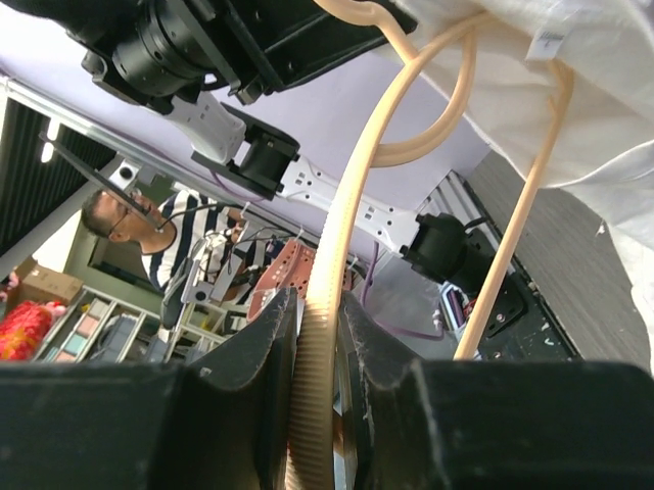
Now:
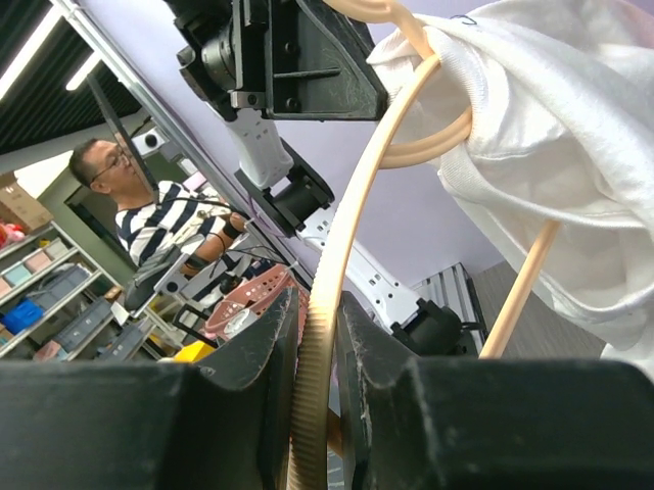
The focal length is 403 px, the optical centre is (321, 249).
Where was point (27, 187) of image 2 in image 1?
[49, 264]
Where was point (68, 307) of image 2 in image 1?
[131, 355]
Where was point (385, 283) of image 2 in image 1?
[381, 212]
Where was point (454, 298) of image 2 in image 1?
[456, 204]
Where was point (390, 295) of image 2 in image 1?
[389, 222]
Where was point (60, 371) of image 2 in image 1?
on the gripper
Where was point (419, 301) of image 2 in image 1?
[418, 218]
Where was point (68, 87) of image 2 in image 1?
[43, 159]
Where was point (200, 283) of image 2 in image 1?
[224, 283]
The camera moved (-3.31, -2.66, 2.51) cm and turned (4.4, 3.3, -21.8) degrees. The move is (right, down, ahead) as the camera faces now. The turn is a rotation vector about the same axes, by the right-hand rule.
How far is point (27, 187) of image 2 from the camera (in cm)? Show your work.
In image 1: (49, 264)
Lens distortion: small
With the camera's turn undone = (49, 264) rotated by (-4.4, -3.3, 21.8) degrees = (24, 185)
Parallax in x = 24 − 27 = -3 px, too small to triangulate
Depth by eye ≈ 376.5 cm
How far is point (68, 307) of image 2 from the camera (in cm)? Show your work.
In image 1: (131, 355)
Lens distortion: small
With the camera's turn undone = (131, 355) rotated by (-4.4, -3.3, 21.8) degrees = (65, 305)
Parallax in x = 65 − 68 = -3 px, too small to triangulate
Depth by eye ≈ 367.6 cm
